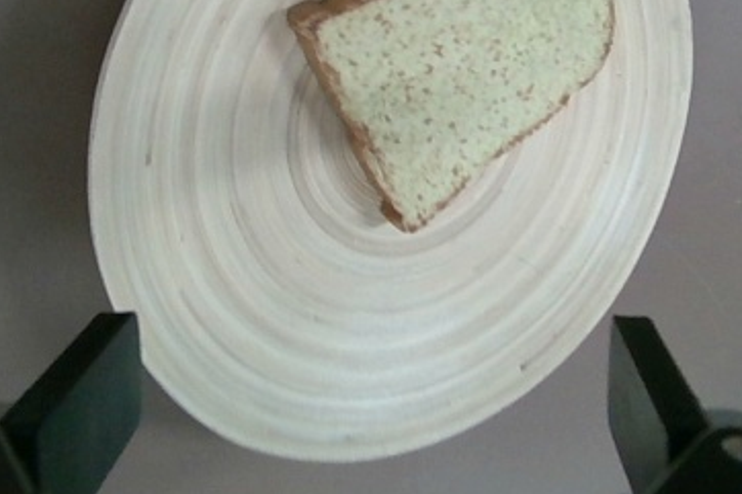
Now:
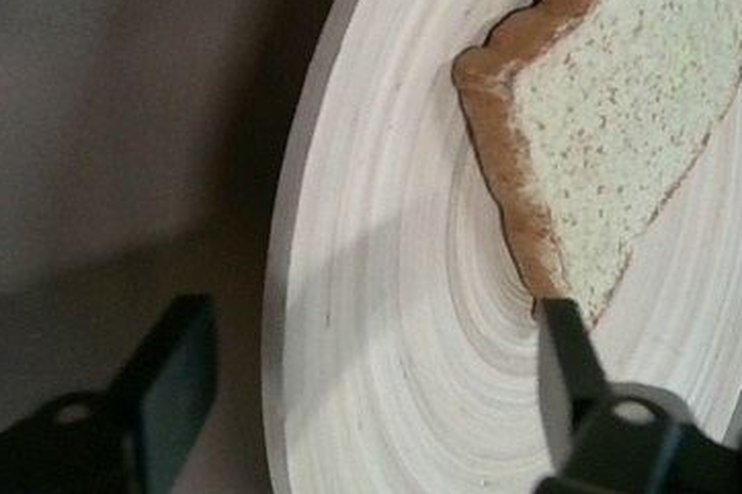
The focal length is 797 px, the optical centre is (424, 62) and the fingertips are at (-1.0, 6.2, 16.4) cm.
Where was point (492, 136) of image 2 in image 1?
[315, 66]
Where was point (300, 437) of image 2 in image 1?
[111, 229]
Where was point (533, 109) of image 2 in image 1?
[342, 50]
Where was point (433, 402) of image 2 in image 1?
[266, 247]
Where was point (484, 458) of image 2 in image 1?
[316, 301]
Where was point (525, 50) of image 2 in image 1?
[337, 6]
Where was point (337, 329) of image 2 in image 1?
[159, 170]
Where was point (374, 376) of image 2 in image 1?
[202, 213]
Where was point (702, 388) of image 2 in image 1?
[561, 308]
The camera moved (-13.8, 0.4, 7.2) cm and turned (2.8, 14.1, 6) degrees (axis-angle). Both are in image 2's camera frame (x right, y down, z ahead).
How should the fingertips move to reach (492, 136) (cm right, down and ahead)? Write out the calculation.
Same point in image 1: (315, 66)
Lens distortion: small
Without the rotation = (315, 66) rotated by (-2.8, -14.1, -6) degrees = (107, 130)
Parallax in x = 107 - 492 = -385 px
Pixels from centre = 107 - 424 = -317 px
Depth = (focal length × move right - pixels from centre × move ahead) / parallax = (797 × (-13.8) - (-317) × 7.2) / (-385) = (-10998.6 - (-2282.4)) / (-385) = -8716.2 / (-385) = 22.6 cm
Right of the camera = (x - centre x) × depth / focal length = (492 - 424) × 22.6 / 797 = 1.9 cm
Down from the camera = (y - centre y) × depth / focal length = (136 - 62) × 22.6 / 797 = 2.1 cm
From the fingertips = (right, down, depth) - fingertips = (1.9, 2.1, 22.6) - (-1.0, 6.2, 16.4) = (2.9, -4.1, 6.2) cm
Would the fingertips close on that exact spot? no
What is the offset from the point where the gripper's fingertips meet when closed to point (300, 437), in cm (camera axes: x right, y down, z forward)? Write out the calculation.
Same point in image 1: (111, 229)
Lens distortion: small
Without the rotation = (111, 229) rotated by (-2.8, -14.1, -6) degrees = (-126, 345)
Parallax in x = -126 - 300 = -426 px
Pixels from centre = -126 - 424 = -550 px
Depth = (focal length × move right - pixels from centre × move ahead) / parallax = (797 × (-13.8) - (-550) × 7.2) / (-426) = (-10998.6 - (-3960)) / (-426) = -7038.6 / (-426) = 16.5 cm
Right of the camera = (x - centre x) × depth / focal length = (300 - 424) × 16.5 / 797 = -2.6 cm
Down from the camera = (y - centre y) × depth / focal length = (437 - 62) × 16.5 / 797 = 7.8 cm
From the fingertips = (right, down, depth) - fingertips = (-2.6, 7.8, 16.5) - (-1.0, 6.2, 16.4) = (-1.6, 1.6, 0.1) cm
Would the fingertips close on that exact spot? maybe
